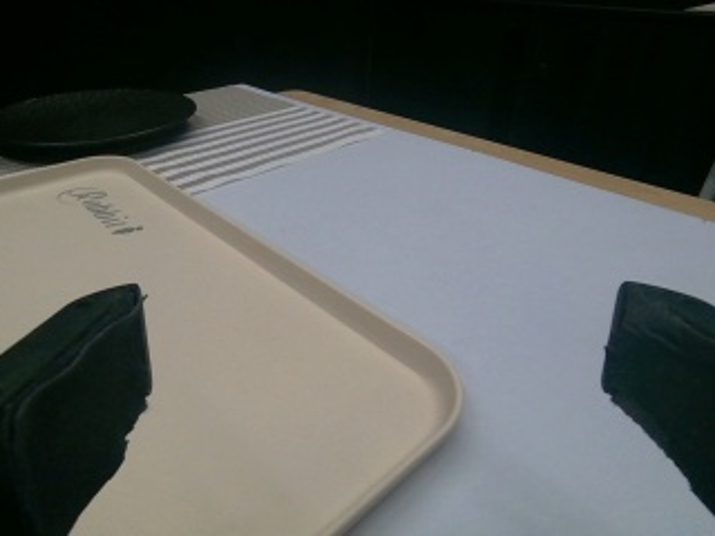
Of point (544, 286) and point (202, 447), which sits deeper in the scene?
point (544, 286)
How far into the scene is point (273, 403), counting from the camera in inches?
8.0
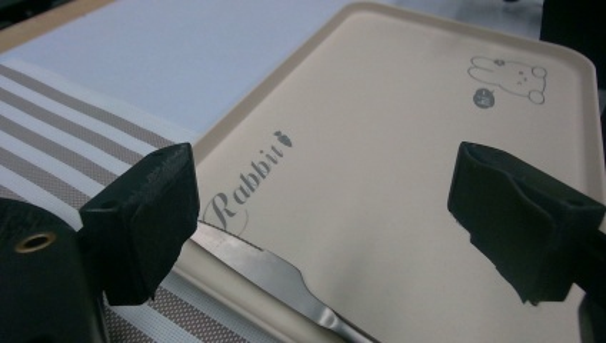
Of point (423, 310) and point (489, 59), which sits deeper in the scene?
point (489, 59)
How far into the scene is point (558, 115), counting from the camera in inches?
11.0
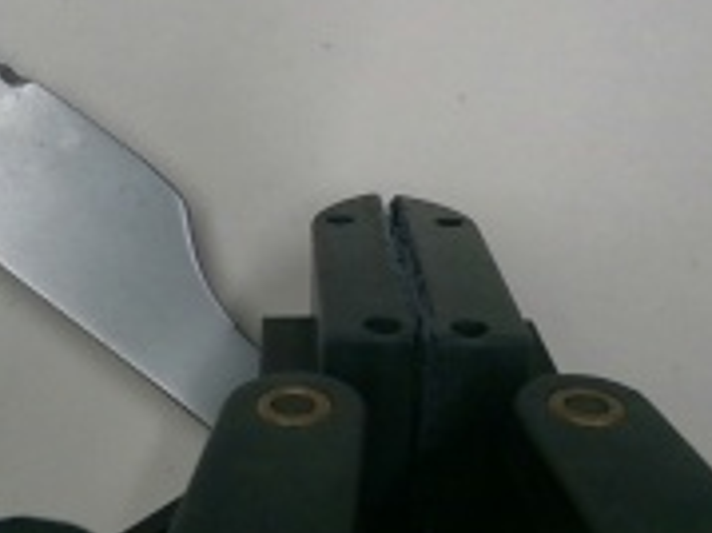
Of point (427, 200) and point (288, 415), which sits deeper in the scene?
point (427, 200)
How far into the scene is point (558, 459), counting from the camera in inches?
2.7
